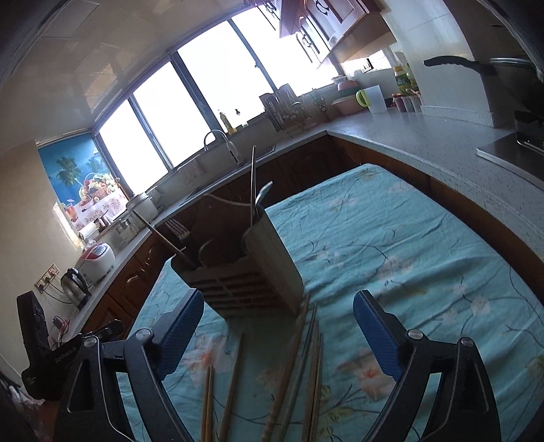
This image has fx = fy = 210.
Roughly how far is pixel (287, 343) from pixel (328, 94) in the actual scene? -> I get 1709 mm.
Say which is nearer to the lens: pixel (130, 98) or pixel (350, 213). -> pixel (350, 213)
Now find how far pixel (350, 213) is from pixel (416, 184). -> Looks like 206 mm.
